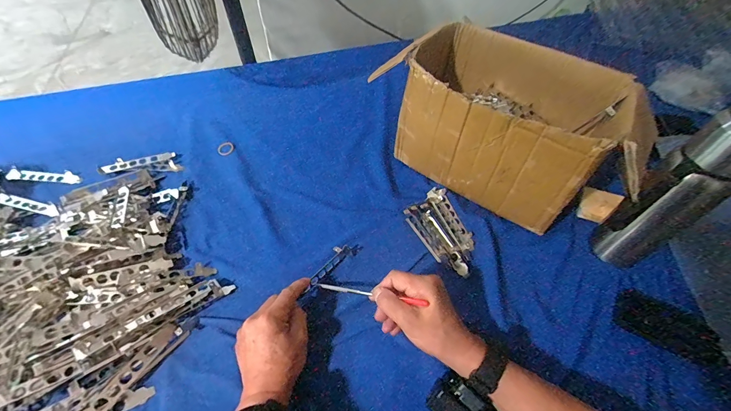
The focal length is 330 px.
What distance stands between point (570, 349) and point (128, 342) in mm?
563

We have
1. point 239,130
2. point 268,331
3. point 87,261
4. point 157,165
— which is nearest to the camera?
point 268,331

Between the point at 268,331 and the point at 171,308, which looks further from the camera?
the point at 171,308

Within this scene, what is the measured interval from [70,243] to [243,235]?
0.749 ft

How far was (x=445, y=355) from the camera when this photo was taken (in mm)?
363

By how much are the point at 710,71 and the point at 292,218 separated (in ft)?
3.377

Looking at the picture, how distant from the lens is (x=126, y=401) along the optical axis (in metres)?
0.391

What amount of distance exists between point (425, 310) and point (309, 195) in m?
0.305

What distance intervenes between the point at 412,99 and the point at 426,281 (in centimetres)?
28.0

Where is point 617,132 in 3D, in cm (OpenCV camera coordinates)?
(38.4, -11.0, 50.2)

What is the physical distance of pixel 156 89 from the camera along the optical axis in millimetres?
797

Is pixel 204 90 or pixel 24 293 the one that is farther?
pixel 204 90

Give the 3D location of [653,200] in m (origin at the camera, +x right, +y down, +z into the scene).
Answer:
(0.366, -0.007, 0.419)

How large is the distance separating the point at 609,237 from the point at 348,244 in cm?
39.3

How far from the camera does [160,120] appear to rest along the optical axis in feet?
2.305

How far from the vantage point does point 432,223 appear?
0.532 metres

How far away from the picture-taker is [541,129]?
41.2 centimetres

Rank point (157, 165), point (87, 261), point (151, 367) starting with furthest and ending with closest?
point (157, 165), point (87, 261), point (151, 367)

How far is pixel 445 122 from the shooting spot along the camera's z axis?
0.484 meters

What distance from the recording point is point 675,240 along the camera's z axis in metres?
0.465

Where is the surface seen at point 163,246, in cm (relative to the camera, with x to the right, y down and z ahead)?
(-30.5, 6.3, 50.4)

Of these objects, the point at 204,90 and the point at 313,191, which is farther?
the point at 204,90

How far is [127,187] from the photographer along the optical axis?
548mm
